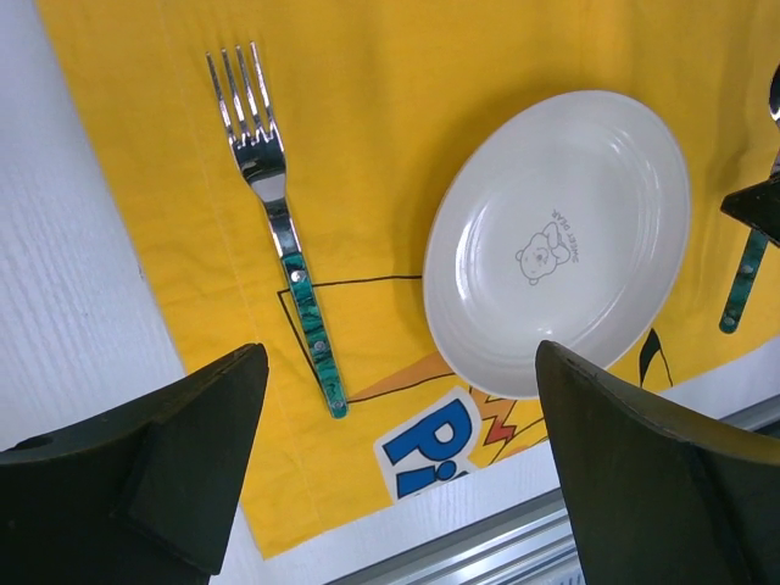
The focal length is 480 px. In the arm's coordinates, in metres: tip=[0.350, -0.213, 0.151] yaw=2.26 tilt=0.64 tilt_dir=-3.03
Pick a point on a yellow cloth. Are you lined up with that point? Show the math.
Yellow cloth: pixel (391, 88)
Spot straight below the gripper: (314, 256)
Offset right in the image ≈ 0.046 m
Offset up in the image ≈ 0.085 m
Image right, in the arm's axes = (cos(yaw), sin(yaw)) = (cos(2.26), sin(2.26)) = (-0.636, 0.772)
Image up, in the arm's axes = (-sin(yaw), cos(yaw)) = (-0.772, -0.636)
Move = offset right × image right + offset up × image up = 0.046 × (-0.636, 0.772) + 0.085 × (-0.772, -0.636) = (-0.095, -0.019) m
Target = tip + move = (0.350, -0.213) + (-0.095, -0.019) = (0.255, -0.232) m
Distance to move = √((-0.095)² + (-0.019)²) = 0.097 m
Lined up (within 0.02 m)? 0.097 ≥ 0.02, so no
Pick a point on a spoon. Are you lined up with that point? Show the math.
Spoon: pixel (746, 258)
Spot straight below the gripper: (314, 256)
Offset right in the image ≈ 0.332 m
Offset up in the image ≈ -0.034 m
Image right, in the arm's axes = (cos(yaw), sin(yaw)) = (cos(2.26), sin(2.26)) = (-0.636, 0.772)
Image up, in the arm's axes = (-sin(yaw), cos(yaw)) = (-0.772, -0.636)
Move = offset right × image right + offset up × image up = 0.332 × (-0.636, 0.772) + (-0.034) × (-0.772, -0.636) = (-0.185, 0.278) m
Target = tip + move = (0.350, -0.213) + (-0.185, 0.278) = (0.165, 0.065) m
Distance to move = √((-0.185)² + 0.278²) = 0.334 m
Lined up (within 0.02 m)? 0.334 ≥ 0.02, so no
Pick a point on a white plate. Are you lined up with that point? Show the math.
White plate: pixel (558, 237)
Spot straight below the gripper: (314, 256)
Offset right in the image ≈ 0.162 m
Offset up in the image ≈ -0.004 m
Image right, in the arm's axes = (cos(yaw), sin(yaw)) = (cos(2.26), sin(2.26)) = (-0.636, 0.772)
Image up, in the arm's axes = (-sin(yaw), cos(yaw)) = (-0.772, -0.636)
Move = offset right × image right + offset up × image up = 0.162 × (-0.636, 0.772) + (-0.004) × (-0.772, -0.636) = (-0.100, 0.128) m
Target = tip + move = (0.350, -0.213) + (-0.100, 0.128) = (0.250, -0.085) m
Distance to move = √((-0.100)² + 0.128²) = 0.162 m
Lined up (within 0.02 m)? 0.162 ≥ 0.02, so no
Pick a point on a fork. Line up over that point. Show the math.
Fork: pixel (258, 151)
Spot straight below the gripper: (314, 256)
Offset right in the image ≈ -0.024 m
Offset up in the image ≈ 0.056 m
Image right, in the arm's axes = (cos(yaw), sin(yaw)) = (cos(2.26), sin(2.26)) = (-0.636, 0.772)
Image up, in the arm's axes = (-sin(yaw), cos(yaw)) = (-0.772, -0.636)
Move = offset right × image right + offset up × image up = -0.024 × (-0.636, 0.772) + 0.056 × (-0.772, -0.636) = (-0.028, -0.054) m
Target = tip + move = (0.350, -0.213) + (-0.028, -0.054) = (0.322, -0.267) m
Distance to move = √((-0.028)² + (-0.054)²) = 0.061 m
Lined up already (within 0.02 m)? 0.061 ≥ 0.02, so no
